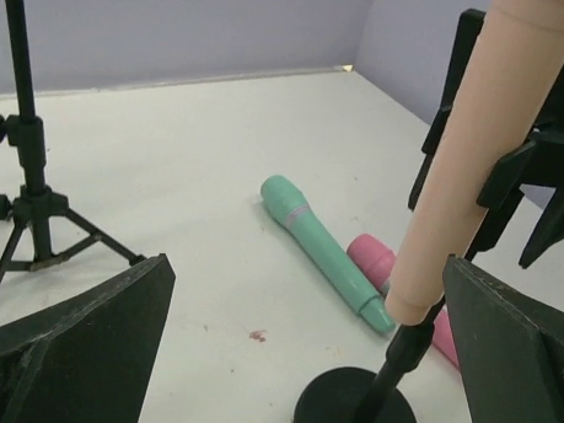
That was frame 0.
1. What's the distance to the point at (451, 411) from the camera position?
444 mm
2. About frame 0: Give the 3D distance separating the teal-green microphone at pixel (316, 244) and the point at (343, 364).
138 mm
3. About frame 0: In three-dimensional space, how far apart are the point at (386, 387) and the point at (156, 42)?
631 mm
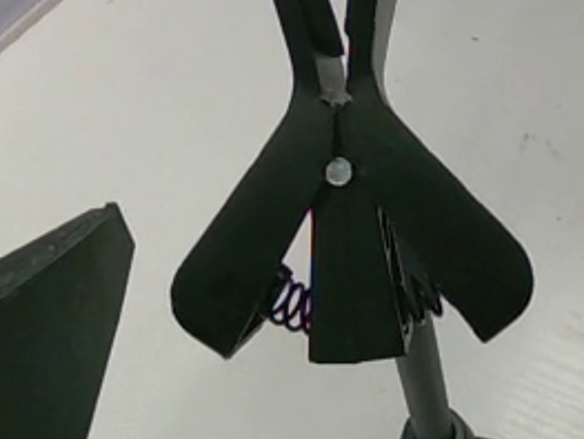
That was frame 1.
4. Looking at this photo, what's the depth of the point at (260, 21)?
614 mm
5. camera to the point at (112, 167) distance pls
558 mm
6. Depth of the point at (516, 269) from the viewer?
119 mm
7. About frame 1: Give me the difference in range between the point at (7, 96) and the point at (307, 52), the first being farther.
497 mm
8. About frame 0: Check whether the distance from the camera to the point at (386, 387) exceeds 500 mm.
no
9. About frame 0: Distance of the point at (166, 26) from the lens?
756 mm
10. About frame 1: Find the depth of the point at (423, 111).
533 mm
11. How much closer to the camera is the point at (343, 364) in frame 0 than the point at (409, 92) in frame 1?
85 mm
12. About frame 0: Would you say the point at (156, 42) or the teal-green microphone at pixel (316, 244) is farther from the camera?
the point at (156, 42)
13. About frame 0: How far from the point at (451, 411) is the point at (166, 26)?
662 mm
